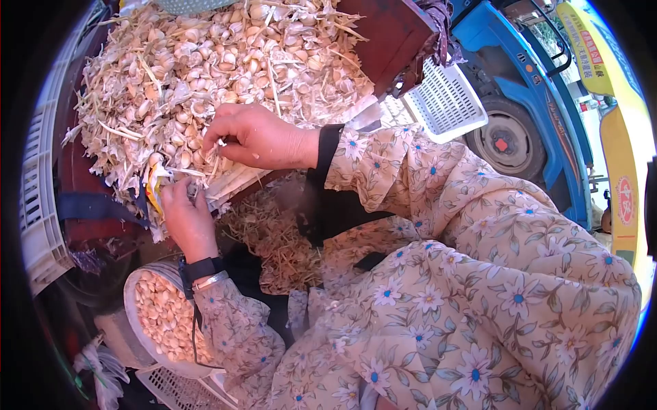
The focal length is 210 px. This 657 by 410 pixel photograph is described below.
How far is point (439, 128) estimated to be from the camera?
0.887 m

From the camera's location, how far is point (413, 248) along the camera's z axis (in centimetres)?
19.8

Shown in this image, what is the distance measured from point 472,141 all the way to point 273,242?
41.12 inches

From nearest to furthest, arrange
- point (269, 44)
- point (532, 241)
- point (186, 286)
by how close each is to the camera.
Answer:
point (532, 241) → point (186, 286) → point (269, 44)

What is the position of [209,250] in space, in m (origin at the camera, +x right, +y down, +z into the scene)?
(-0.172, 0.055, 0.233)

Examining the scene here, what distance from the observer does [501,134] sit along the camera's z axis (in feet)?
2.368

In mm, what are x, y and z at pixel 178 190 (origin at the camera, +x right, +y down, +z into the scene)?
(-226, -26, 228)

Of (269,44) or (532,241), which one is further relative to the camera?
(269,44)

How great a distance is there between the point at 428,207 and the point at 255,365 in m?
0.299

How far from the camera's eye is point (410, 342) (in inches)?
4.26

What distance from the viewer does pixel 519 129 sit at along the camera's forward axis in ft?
2.108

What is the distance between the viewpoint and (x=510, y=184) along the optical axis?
5.39 inches

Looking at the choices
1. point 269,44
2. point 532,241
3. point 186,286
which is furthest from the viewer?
point 269,44

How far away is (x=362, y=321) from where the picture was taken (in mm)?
185

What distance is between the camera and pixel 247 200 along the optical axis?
684 millimetres

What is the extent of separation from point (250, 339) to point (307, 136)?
0.265 m

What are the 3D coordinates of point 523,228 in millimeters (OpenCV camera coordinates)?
(130, 14, 106)

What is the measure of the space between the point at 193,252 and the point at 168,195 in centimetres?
8.9

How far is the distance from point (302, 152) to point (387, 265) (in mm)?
150

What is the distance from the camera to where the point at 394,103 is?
0.604 meters

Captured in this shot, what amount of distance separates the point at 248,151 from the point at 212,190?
0.154 m

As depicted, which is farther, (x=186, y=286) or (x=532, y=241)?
(x=186, y=286)
